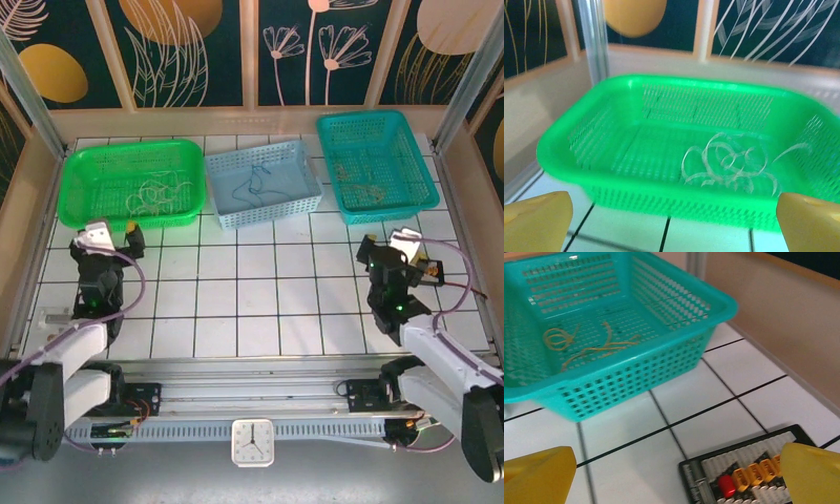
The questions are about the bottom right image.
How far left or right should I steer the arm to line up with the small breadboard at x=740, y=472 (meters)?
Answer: right by 0.061 m
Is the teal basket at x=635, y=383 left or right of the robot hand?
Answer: left
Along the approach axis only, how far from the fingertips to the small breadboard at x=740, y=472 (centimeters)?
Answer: roughly 6.4 cm
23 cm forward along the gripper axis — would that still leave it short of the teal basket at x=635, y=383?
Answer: no
